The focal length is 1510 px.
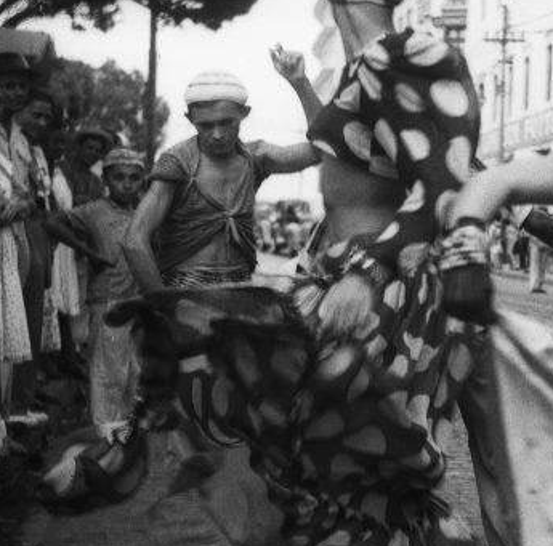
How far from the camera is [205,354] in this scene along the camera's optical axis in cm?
402

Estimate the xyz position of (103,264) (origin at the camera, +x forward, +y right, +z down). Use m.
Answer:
(9.18, -1.04, -0.05)

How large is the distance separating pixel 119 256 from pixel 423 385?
5310mm

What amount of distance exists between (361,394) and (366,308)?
227 millimetres

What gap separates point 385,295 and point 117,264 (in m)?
5.32

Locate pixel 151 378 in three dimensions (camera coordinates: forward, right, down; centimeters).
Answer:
(408, -33, 28)

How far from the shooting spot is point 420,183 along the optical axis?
3.89 meters

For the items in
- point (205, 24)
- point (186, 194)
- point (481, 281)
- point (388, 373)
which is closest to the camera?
point (481, 281)

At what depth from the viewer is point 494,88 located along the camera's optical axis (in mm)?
57842

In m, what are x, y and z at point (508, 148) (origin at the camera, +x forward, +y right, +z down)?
(54.52, 8.44, -4.55)

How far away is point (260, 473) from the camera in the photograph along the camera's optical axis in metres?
4.13

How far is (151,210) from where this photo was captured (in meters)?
5.78

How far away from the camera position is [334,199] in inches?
164

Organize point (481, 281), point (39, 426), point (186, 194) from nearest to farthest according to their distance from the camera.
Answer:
point (481, 281) < point (186, 194) < point (39, 426)

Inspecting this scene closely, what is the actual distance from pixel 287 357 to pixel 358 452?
1.01 ft

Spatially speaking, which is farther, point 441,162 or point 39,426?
point 39,426

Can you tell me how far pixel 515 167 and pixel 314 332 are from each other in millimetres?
956

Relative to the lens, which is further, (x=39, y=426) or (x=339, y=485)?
(x=39, y=426)

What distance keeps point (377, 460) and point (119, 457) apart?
2.41 feet

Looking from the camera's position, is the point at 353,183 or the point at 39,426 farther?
the point at 39,426

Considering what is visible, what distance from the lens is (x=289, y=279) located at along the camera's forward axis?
13.7 ft

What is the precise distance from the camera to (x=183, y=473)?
415cm

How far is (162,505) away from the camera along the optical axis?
175 inches
